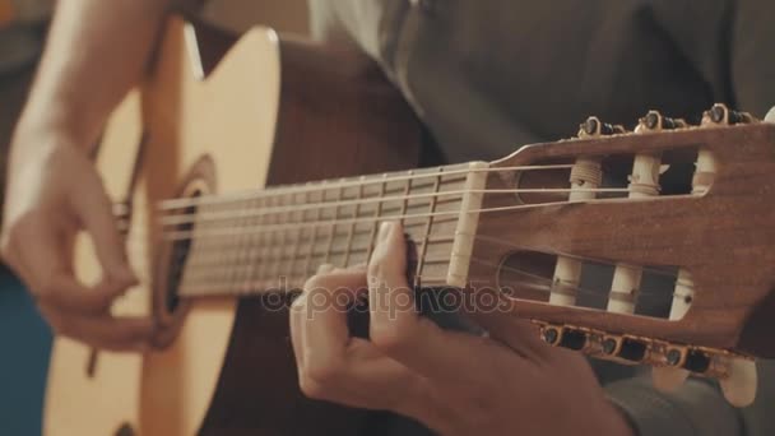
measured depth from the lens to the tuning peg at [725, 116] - 502 millimetres
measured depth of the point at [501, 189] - 571 millimetres
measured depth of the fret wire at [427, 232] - 599 millimetres
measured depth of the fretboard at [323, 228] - 695 millimetres
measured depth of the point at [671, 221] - 517 millimetres
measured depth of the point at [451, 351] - 605 millimetres
